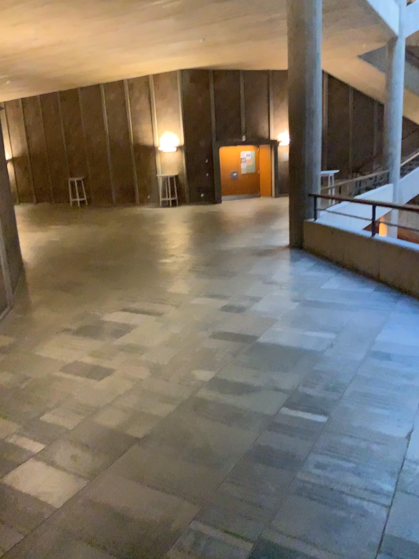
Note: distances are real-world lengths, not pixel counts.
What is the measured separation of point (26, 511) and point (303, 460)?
138 centimetres

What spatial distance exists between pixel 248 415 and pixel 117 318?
2280 mm

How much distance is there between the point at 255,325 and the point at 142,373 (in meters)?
1.33

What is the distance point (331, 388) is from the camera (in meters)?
3.15

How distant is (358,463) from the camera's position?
94.1 inches

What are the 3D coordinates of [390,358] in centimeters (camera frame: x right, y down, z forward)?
(141, 65, 358)

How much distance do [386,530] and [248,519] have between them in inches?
22.9

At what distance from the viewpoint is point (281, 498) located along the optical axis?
2.18m

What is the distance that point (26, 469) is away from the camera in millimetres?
2473

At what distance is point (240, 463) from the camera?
2.44 m

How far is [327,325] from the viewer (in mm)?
4328

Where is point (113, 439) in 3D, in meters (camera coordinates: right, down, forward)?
(-0.56, 0.97, 2.72)

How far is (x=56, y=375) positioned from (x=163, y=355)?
2.78 ft

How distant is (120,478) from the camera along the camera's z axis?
2.38 meters

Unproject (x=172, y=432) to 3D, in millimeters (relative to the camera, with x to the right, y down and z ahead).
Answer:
(-215, 944, 2752)

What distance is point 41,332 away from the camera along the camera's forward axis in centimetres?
456

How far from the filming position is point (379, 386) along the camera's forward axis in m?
3.16

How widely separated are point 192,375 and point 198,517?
1.42 metres
